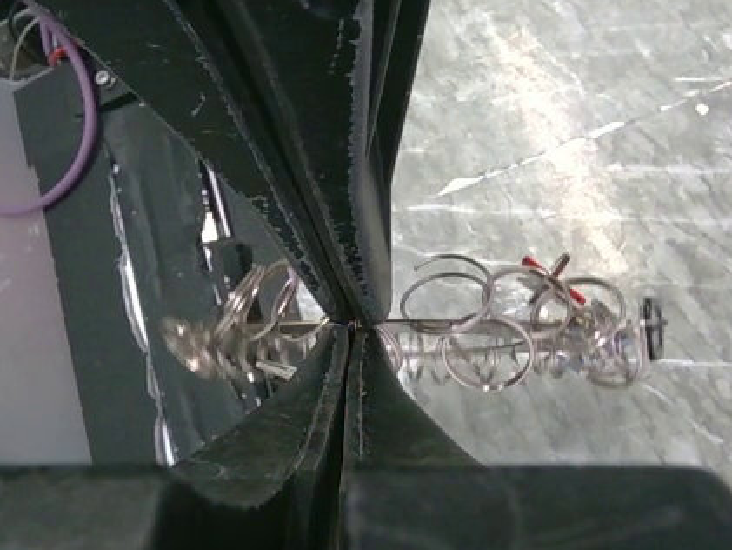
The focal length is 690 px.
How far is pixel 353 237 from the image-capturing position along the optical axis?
0.12 meters

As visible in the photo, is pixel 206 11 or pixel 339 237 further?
pixel 339 237

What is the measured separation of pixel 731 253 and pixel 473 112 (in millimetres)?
162

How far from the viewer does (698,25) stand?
14.98 inches

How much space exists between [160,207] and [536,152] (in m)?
0.24

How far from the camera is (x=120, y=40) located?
0.09 m

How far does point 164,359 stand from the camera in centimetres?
42.7

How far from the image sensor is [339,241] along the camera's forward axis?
121mm

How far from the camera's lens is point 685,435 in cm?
34.3

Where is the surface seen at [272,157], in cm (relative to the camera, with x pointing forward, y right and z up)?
(10.6, -1.5, 1.8)

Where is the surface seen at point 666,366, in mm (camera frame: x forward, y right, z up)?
(352, 156, -47)

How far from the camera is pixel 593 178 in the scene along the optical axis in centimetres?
38.0

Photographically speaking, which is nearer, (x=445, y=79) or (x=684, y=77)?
(x=684, y=77)

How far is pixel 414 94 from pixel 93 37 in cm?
34.9

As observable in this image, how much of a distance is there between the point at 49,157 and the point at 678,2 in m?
0.42

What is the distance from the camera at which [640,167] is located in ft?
1.23

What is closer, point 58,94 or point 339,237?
point 339,237
